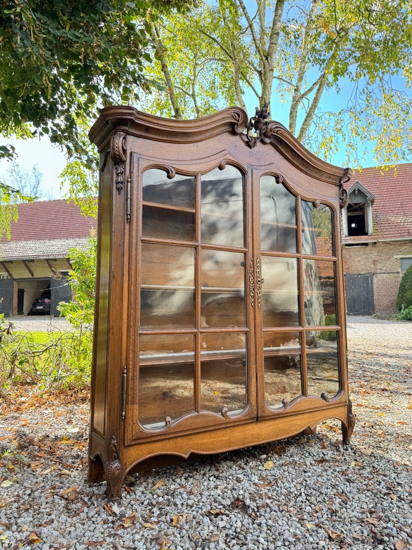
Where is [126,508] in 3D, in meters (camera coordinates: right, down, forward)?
(-0.42, 1.25, 2.06)

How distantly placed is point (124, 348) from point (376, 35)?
18.8 ft

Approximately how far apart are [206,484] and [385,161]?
7075 mm

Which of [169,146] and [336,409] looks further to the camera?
[336,409]

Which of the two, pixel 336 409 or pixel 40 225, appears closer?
pixel 336 409

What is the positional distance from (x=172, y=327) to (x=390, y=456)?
6.24ft

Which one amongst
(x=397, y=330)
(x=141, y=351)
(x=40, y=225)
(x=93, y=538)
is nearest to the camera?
(x=93, y=538)

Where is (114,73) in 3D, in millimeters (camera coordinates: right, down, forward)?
(-826, -1811, 3477)

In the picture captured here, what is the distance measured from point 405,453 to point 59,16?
13.4 feet

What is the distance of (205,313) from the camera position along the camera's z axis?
8.24ft

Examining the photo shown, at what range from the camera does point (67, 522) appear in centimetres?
191

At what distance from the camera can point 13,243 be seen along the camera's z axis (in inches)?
699

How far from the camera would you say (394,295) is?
49.6ft

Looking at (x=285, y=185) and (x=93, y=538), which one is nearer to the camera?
(x=93, y=538)

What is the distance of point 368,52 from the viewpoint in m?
5.04

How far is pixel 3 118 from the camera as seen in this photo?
3625 millimetres

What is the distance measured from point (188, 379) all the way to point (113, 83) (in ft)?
9.15

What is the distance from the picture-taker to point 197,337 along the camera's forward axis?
7.96ft

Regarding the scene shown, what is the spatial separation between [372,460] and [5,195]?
429 centimetres

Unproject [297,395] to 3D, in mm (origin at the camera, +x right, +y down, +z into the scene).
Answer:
(674, 882, 2836)

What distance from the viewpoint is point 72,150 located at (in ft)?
13.2

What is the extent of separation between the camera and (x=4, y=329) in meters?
4.62

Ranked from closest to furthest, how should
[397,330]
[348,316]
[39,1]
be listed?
[39,1] → [397,330] → [348,316]
